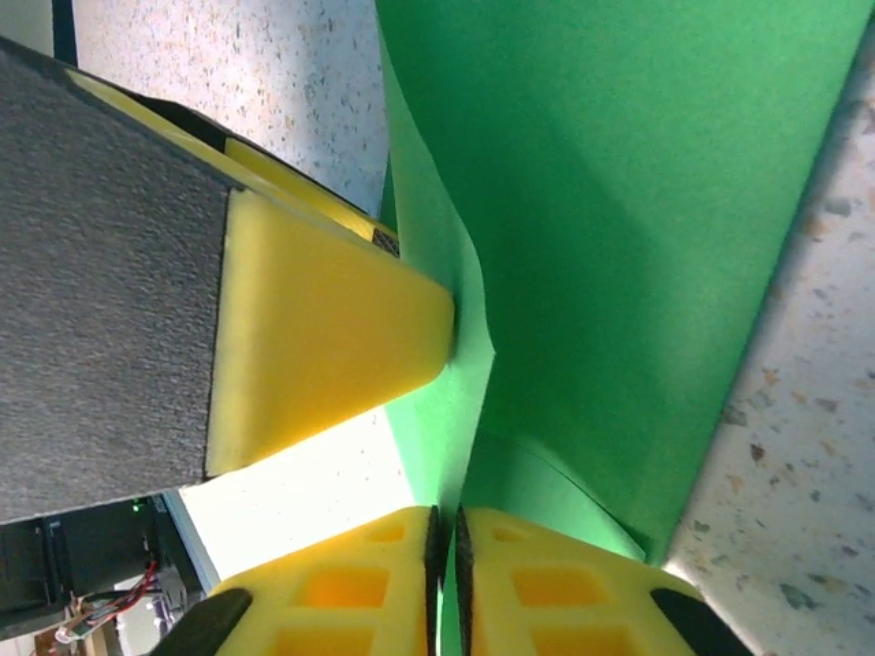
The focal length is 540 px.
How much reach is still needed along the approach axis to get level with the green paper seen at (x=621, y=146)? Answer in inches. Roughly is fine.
1 in

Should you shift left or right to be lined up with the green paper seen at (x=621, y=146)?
Right

